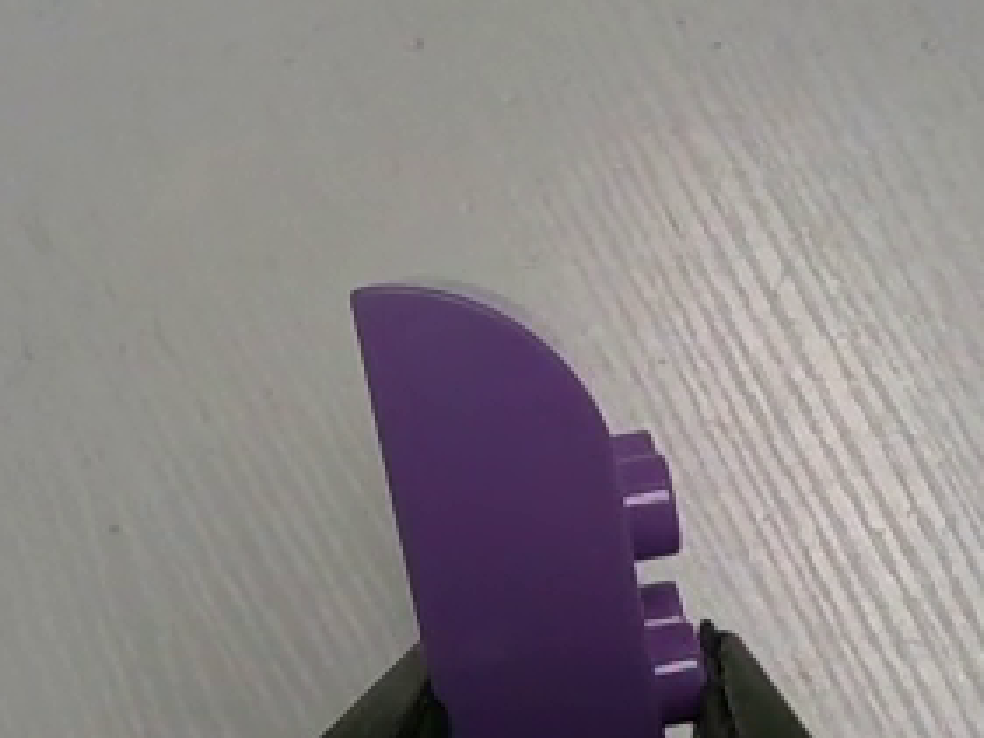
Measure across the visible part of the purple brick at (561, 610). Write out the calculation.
True size ≈ 2.3 cm
Opposite edges: (423, 639), (673, 588)
Size in pixels = sqrt((673 - 423)^2 + (639 - 588)^2) = 255 px
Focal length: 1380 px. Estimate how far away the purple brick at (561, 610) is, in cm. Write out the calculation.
Depth = focal length * true size / size in pixels = 1380 * 2.3 / 255 = 12.4 cm
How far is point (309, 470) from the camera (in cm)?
25.9
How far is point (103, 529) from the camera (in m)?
0.259
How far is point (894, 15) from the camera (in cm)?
26.6
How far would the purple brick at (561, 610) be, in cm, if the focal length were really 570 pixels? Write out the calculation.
Depth = focal length * true size / size in pixels = 570 * 2.3 / 255 = 5.1 cm
